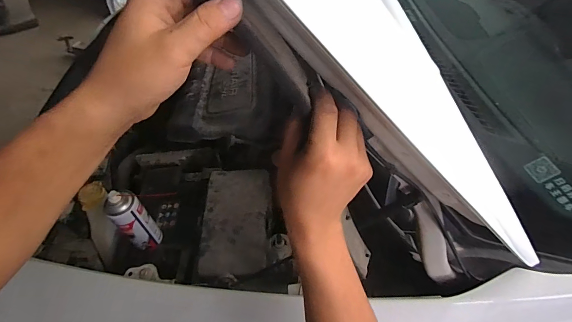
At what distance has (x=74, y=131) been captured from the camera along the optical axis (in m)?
0.225

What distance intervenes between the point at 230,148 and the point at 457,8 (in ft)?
2.556

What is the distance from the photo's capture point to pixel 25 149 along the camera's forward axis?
8.79 inches

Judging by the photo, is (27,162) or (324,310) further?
(324,310)

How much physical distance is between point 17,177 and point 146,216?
1.655 ft

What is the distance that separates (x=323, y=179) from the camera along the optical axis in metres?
0.275

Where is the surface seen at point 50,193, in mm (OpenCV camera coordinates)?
(-175, 24, 248)

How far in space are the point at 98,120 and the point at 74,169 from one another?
4.9 centimetres

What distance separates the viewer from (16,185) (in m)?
0.232

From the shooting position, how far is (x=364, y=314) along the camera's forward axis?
1.088ft

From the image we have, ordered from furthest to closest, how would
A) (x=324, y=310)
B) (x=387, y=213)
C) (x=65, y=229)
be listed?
(x=65, y=229), (x=387, y=213), (x=324, y=310)

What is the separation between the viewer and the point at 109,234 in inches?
31.58

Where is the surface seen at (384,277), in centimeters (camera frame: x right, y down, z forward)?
(17.6, 20.7, 59.2)

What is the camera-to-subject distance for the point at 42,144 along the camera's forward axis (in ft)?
0.731

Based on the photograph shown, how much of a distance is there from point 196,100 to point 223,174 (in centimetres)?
29.1

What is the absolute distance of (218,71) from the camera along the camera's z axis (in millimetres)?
1124

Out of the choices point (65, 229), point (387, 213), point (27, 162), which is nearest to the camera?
point (27, 162)

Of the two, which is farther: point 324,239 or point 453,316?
point 453,316

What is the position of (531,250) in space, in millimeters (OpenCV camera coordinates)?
(349, 127, 474)

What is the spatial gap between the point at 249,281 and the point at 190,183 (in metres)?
0.369

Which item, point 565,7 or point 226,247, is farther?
point 565,7

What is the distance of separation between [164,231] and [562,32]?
1.908 metres

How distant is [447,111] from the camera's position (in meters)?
0.580
